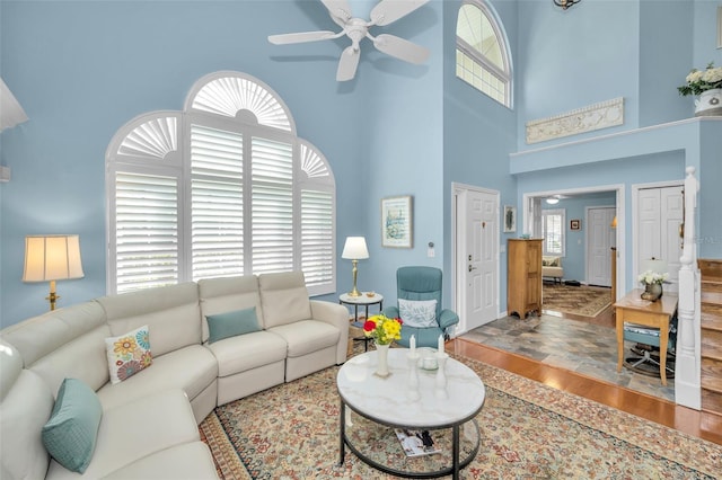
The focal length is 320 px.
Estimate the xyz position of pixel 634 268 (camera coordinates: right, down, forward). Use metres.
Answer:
(4.03, 0.42, 4.64)

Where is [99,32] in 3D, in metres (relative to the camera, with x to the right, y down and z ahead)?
(-2.33, -1.86, 2.81)

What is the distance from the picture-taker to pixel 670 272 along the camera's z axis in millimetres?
4270

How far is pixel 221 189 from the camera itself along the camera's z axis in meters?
3.56

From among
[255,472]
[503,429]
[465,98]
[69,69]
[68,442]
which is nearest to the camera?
[68,442]

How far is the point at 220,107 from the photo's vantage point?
3.51m

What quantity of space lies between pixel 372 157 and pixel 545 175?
2.98 meters

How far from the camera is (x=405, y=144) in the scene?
4.39 metres

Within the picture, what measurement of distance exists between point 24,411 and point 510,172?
5.98 metres

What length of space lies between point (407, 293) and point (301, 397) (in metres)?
1.60

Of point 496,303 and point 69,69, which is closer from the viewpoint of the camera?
point 69,69

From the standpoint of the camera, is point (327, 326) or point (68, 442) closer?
point (68, 442)

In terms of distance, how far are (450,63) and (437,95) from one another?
0.49 m

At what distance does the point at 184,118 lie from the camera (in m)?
3.27

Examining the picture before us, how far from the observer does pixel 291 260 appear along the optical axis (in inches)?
164

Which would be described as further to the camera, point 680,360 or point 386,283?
point 386,283

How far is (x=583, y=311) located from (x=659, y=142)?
2.95 m

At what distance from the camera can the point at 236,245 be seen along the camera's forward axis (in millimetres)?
3695

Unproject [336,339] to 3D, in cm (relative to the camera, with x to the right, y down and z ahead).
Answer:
(-25, 102, 322)

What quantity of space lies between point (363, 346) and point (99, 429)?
8.88 feet

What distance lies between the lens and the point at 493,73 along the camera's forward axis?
5.10 meters

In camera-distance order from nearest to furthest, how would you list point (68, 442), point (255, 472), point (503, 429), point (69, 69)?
1. point (68, 442)
2. point (255, 472)
3. point (503, 429)
4. point (69, 69)

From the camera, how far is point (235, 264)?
12.1ft
